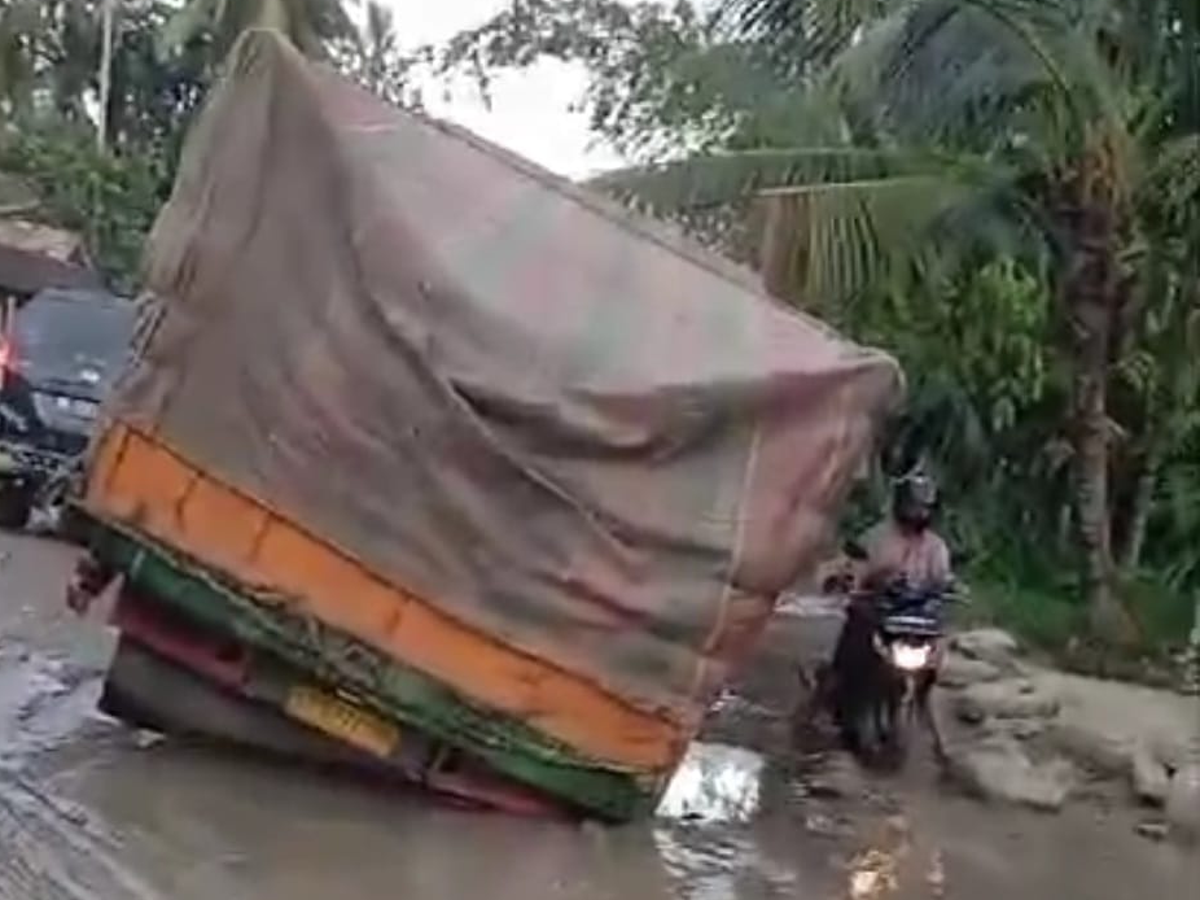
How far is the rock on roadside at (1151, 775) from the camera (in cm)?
1197.7
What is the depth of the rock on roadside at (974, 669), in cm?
1482.8
